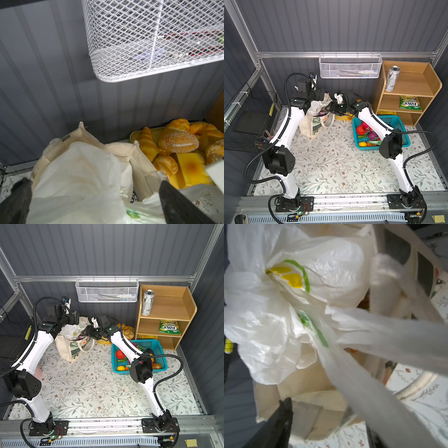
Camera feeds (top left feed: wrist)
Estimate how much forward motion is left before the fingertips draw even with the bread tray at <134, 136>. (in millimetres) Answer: Approximately 338 mm
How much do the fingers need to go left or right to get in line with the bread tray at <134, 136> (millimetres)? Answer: Right by 155 mm
